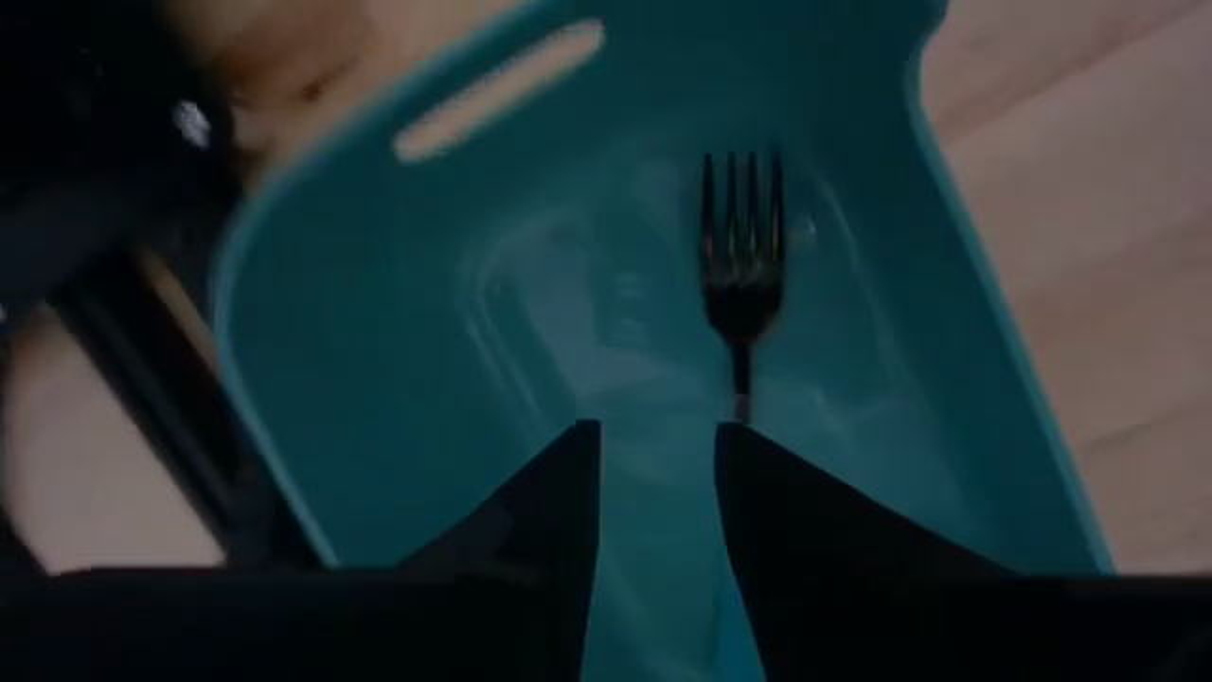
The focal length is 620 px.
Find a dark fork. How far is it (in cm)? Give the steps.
Location: (741, 256)
Endpoints: (703, 287), (783, 287)
Size in the image = 783 - 703 = 80 px
Real size ≈ 2.2 cm
Distance = focal length * real size / size in the image = 620 * 2.2 / 80 = 17.1 cm
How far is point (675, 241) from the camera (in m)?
0.180
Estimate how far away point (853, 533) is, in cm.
6.5
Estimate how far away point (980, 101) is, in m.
0.159
